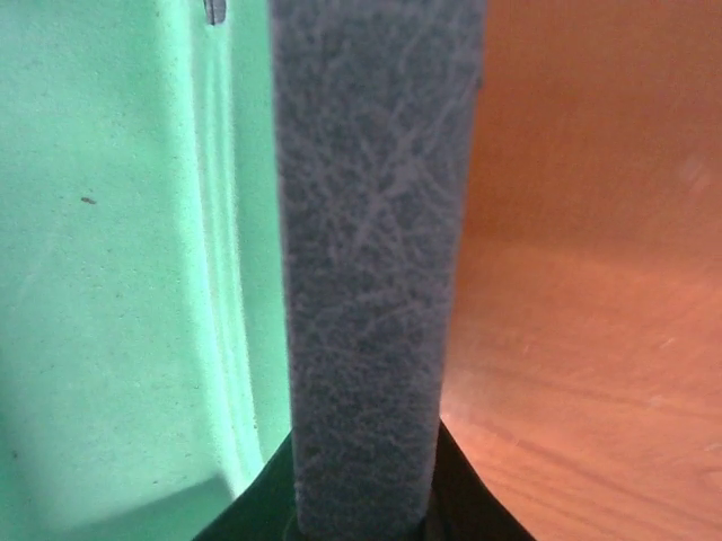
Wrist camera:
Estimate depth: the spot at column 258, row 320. roughly 102 mm
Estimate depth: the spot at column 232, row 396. roughly 113 mm
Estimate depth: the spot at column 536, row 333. roughly 131 mm
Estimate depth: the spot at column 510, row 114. roughly 115 mm
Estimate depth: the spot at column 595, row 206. roughly 117 mm
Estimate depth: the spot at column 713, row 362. roughly 122 mm
